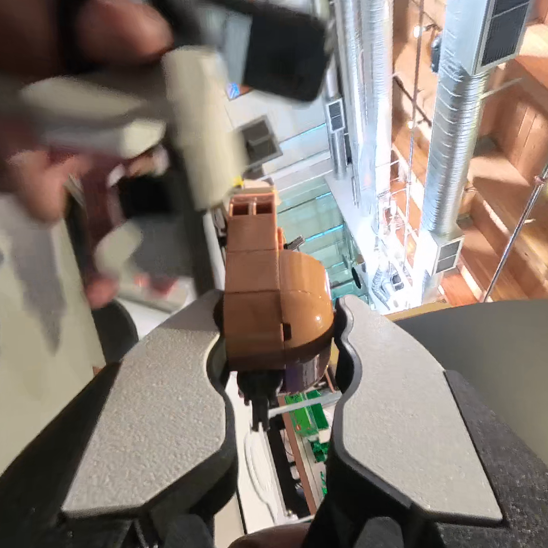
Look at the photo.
[INFO] the model @ <273, 309> depth estimate: 11 centimeters
[INFO] the surface at <290, 292> camera depth: 11 centimeters
[INFO] dist the surface at <228, 443> to the surface at <290, 292>: 5 centimeters
[INFO] depth offset the surface at <136, 188> relative to the surface at <371, 398>: 13 centimeters
[INFO] camera depth of the surface at <299, 341>: 11 centimeters
